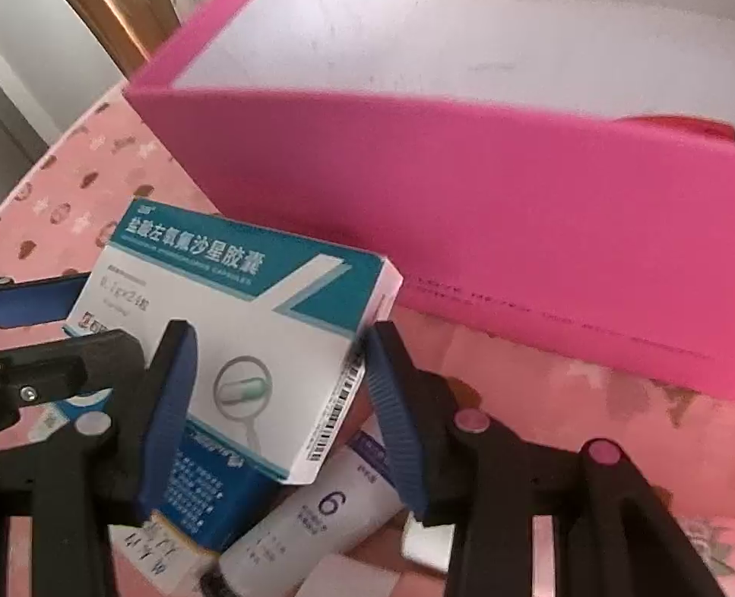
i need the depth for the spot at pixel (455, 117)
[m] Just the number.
0.081
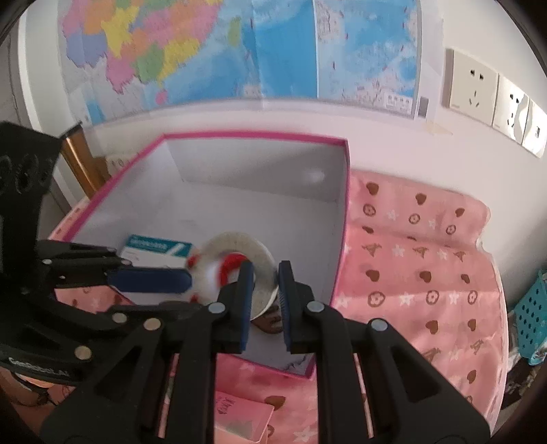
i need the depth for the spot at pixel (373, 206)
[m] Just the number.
0.275
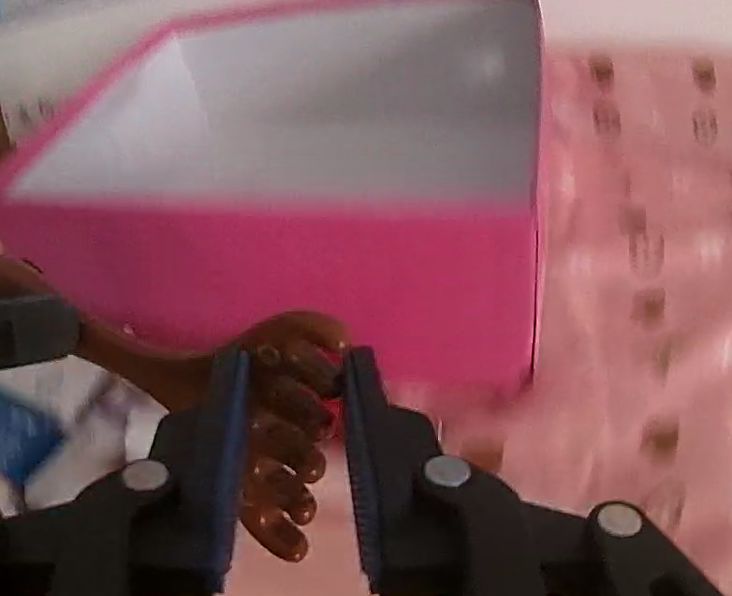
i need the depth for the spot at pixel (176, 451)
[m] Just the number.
0.088
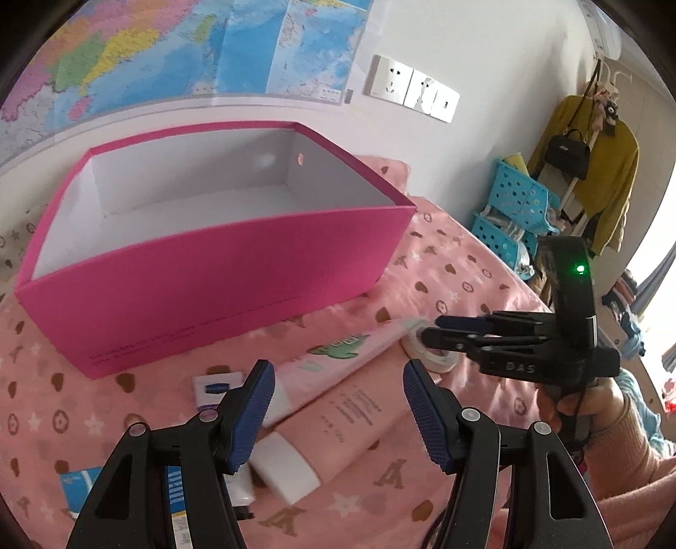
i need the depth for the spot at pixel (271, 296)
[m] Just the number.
0.183
